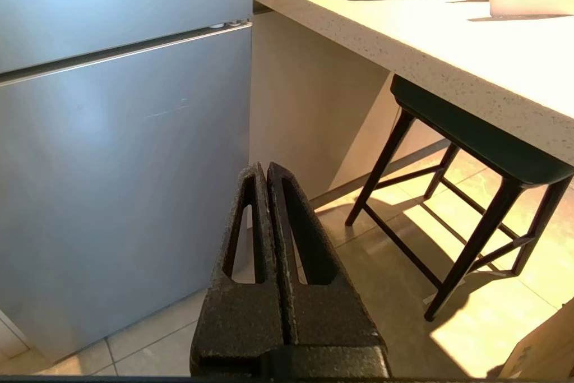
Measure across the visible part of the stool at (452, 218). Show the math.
True size ~ 55.9 cm
Edge pixels: (369, 175), (529, 258)
Apparent size = sqrt((529 - 369)**2 + (258 - 175)**2) = 180 px
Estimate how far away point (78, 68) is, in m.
0.551
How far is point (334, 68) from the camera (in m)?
0.949
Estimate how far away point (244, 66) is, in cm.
71.1
